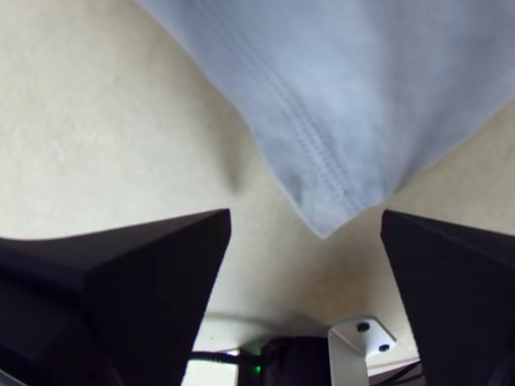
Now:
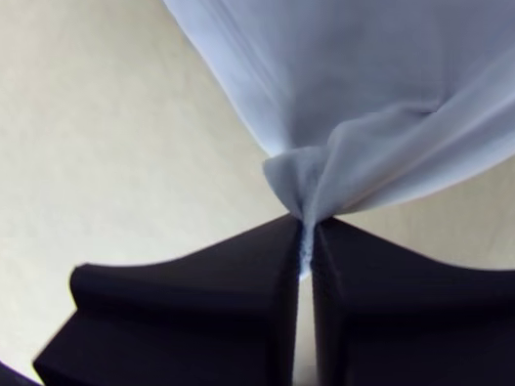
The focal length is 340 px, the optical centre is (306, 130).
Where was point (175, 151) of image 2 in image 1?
[51, 22]
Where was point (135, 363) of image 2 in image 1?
on the gripper
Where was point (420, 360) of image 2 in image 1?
on the gripper
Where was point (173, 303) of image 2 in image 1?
on the gripper
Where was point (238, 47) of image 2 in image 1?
out of view
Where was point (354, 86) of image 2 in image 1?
out of view
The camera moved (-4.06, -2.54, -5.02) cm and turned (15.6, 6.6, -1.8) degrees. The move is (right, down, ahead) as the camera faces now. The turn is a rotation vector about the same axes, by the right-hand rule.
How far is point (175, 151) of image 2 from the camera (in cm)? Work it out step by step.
Same point in image 1: (51, 22)
Lens distortion: too large to triangulate
Estimated depth ≈ 13.3 cm
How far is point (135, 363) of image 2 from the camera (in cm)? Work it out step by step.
Same point in image 1: it moves with the camera, so can't triangulate
Estimated depth ≈ 3.0 cm
